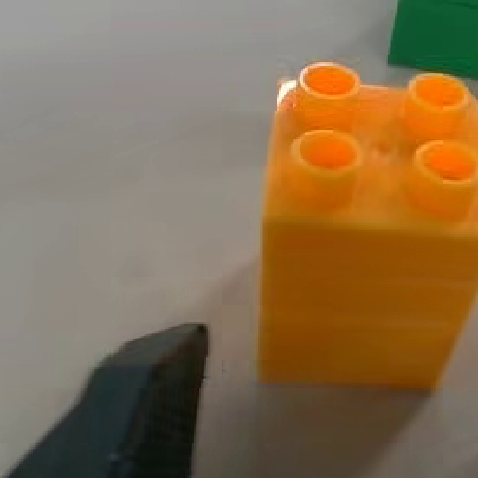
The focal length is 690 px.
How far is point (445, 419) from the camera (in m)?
0.108
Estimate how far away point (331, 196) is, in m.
0.085
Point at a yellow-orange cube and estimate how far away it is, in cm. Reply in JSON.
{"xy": [378, 243], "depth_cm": 8.8}
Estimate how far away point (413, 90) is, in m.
0.095
